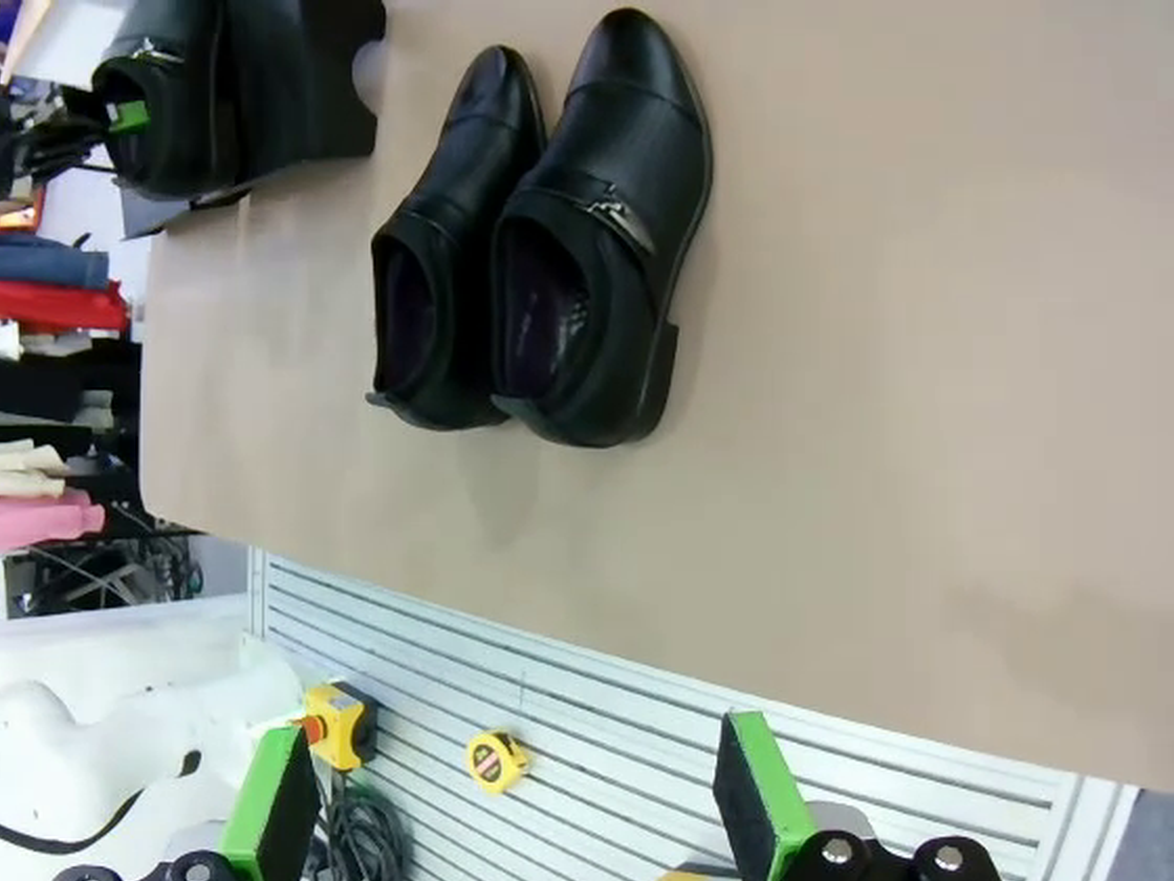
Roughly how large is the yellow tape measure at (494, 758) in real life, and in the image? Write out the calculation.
Physical span ≈ 5.8 cm
Edges: (478, 735), (511, 784)
Span in pixels = √((511 − 478)² + (784 − 735)²) = 59 px
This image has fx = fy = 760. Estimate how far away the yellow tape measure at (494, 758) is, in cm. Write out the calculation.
Distance from the camera = focal length × physical span ÷ span in pixels = 760 × 5.8 ÷ 59 = 74.7 cm
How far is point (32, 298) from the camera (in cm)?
144.8
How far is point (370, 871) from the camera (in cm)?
85.8
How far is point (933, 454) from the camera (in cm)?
33.0
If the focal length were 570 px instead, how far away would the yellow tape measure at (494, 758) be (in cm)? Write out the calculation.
Distance from the camera = focal length × physical span ÷ span in pixels = 570 × 5.8 ÷ 59 = 56.0 cm
